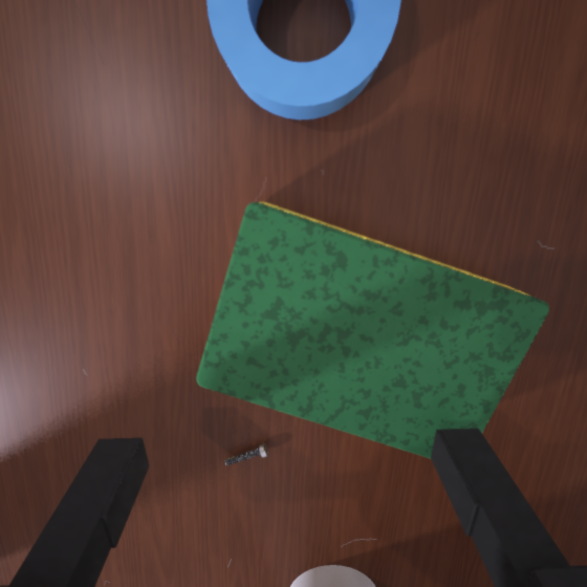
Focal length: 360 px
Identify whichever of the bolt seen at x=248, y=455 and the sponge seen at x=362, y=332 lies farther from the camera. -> The bolt is further.
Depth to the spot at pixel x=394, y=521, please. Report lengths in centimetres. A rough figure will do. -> 17 cm or so.
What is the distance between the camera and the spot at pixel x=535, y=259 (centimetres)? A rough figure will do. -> 14 cm or so.
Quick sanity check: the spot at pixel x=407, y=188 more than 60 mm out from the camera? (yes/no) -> yes
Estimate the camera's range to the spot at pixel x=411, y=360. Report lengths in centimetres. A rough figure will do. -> Maybe 12 cm.
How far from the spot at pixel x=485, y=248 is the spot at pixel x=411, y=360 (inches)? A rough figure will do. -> About 2 in.
